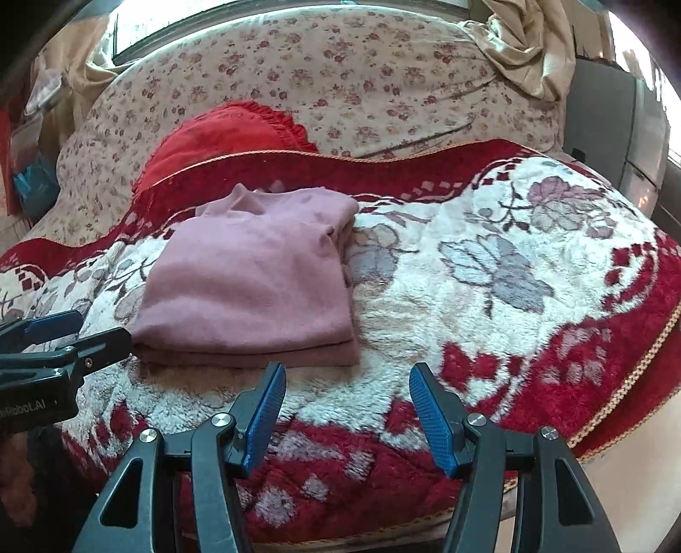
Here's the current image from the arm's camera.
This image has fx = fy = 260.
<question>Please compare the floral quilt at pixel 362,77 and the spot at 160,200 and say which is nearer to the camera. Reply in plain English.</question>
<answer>Between the floral quilt at pixel 362,77 and the spot at 160,200, the one closer to the camera is the spot at 160,200.</answer>
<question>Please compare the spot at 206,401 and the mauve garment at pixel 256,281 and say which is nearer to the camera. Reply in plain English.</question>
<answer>Between the spot at 206,401 and the mauve garment at pixel 256,281, the one closer to the camera is the spot at 206,401.</answer>
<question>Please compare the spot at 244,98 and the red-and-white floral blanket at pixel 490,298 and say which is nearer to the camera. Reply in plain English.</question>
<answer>Between the spot at 244,98 and the red-and-white floral blanket at pixel 490,298, the one closer to the camera is the red-and-white floral blanket at pixel 490,298.</answer>
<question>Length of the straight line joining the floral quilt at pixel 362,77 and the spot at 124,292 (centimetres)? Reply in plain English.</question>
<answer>distance from the floral quilt at pixel 362,77 to the spot at 124,292 is roughly 62 centimetres</answer>
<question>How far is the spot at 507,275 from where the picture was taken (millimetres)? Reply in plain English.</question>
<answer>Along the camera's viewing axis, the spot at 507,275 is 229 millimetres out.</answer>
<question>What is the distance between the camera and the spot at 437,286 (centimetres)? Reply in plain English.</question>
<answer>The range from the camera to the spot at 437,286 is 22 centimetres.</answer>
